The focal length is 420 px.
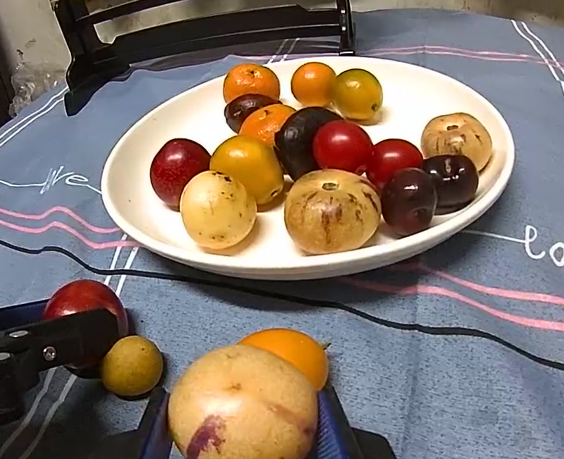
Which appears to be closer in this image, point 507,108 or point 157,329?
point 157,329

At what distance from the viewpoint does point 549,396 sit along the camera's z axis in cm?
13.2

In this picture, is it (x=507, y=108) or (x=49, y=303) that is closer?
(x=49, y=303)

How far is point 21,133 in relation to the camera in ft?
1.459

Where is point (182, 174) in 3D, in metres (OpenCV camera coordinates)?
(-0.055, -0.032, 0.234)

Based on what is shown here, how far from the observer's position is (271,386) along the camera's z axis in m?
0.100

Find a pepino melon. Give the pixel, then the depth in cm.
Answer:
(242,414), 9.3 cm

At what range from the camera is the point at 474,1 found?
873mm

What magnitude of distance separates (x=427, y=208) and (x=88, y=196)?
0.236 meters

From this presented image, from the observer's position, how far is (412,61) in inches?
15.38

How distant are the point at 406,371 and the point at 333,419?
0.069m

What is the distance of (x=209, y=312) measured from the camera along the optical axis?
19.4 cm

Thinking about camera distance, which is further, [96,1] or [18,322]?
[96,1]

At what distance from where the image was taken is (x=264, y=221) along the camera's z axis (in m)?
0.230

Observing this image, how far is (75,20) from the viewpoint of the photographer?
0.465 metres

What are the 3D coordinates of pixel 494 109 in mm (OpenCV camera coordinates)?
(138, -82, 244)

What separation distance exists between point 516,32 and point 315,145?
0.414 m

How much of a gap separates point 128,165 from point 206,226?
11.0cm
